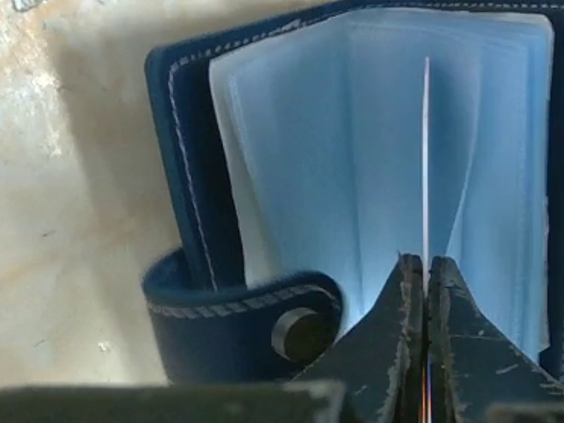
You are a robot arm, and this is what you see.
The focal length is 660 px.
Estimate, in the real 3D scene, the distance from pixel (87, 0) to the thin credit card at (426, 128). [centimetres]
Around 7 centimetres.

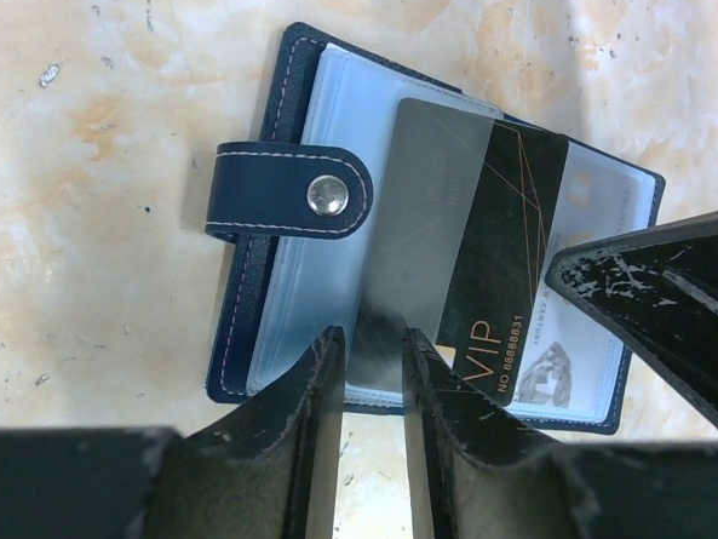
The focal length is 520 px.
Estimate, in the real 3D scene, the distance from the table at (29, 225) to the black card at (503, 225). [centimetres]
Around 13 centimetres.

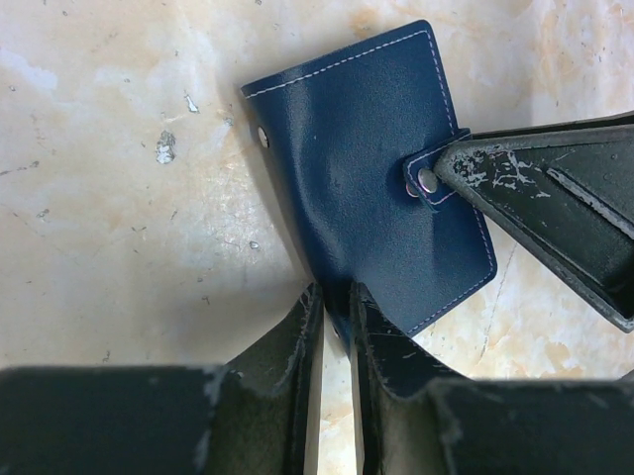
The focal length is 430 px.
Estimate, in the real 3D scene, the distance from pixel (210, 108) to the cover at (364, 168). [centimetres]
Around 5 centimetres.

